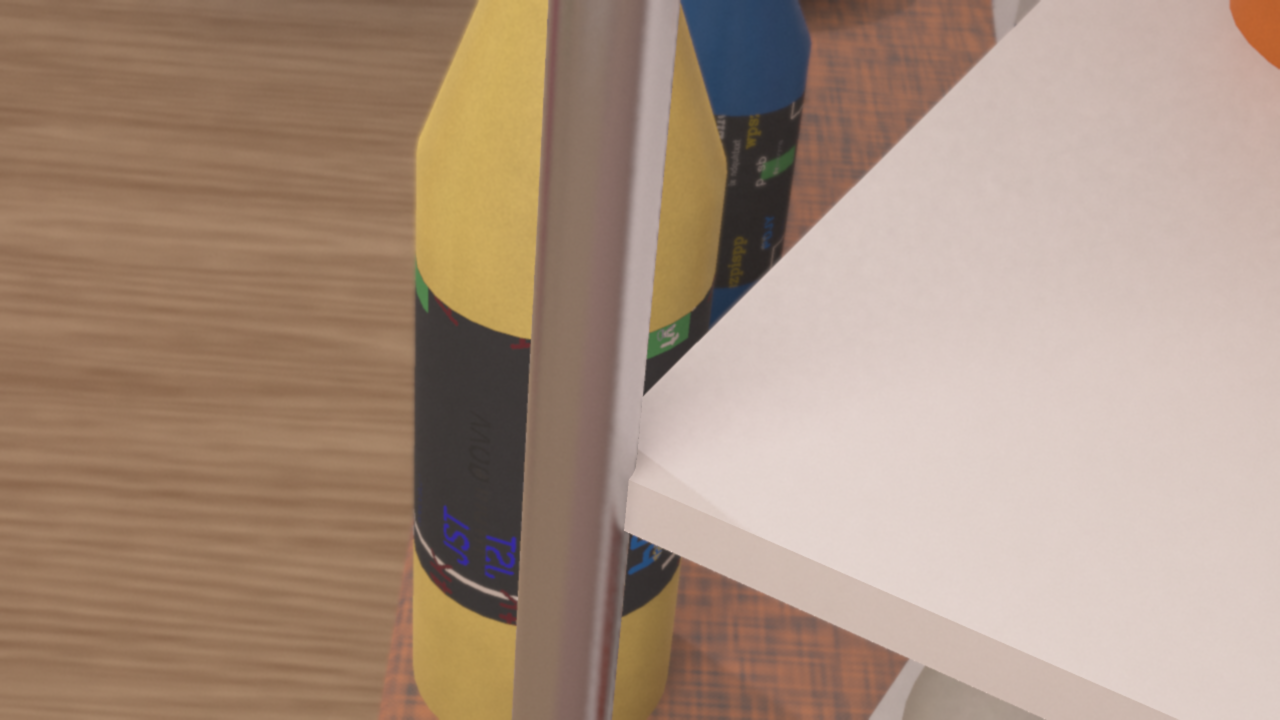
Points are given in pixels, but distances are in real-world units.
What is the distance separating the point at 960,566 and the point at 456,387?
17.4 cm

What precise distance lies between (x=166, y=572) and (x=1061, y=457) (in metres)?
1.260

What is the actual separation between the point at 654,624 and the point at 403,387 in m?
1.216

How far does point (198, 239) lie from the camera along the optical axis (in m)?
1.777

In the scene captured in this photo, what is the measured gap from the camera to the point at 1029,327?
0.262 m

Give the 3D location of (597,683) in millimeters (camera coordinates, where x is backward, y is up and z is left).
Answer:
(-248, -41, 5)

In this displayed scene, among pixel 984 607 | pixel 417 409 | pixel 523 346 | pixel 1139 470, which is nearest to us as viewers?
pixel 984 607

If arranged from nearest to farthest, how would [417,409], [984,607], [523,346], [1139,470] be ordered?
[984,607]
[1139,470]
[523,346]
[417,409]

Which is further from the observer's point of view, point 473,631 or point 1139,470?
point 473,631

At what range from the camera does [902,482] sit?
0.766 feet

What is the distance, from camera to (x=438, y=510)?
1.323 feet

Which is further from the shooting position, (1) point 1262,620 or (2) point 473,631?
(2) point 473,631

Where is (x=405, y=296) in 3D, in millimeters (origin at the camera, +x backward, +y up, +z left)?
(-1729, 57, 209)

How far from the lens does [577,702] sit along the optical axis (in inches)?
9.77

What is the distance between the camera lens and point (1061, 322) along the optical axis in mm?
263

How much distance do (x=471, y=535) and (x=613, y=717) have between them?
0.203ft

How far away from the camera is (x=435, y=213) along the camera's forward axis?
0.362 metres

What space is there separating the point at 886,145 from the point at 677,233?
31.9cm

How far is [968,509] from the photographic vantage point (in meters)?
0.230

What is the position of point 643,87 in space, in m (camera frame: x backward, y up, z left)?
(-0.196, 0.028, 0.000)

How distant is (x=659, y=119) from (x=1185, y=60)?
16.0 cm

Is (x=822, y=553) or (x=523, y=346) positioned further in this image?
(x=523, y=346)

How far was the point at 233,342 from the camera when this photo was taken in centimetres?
165.5
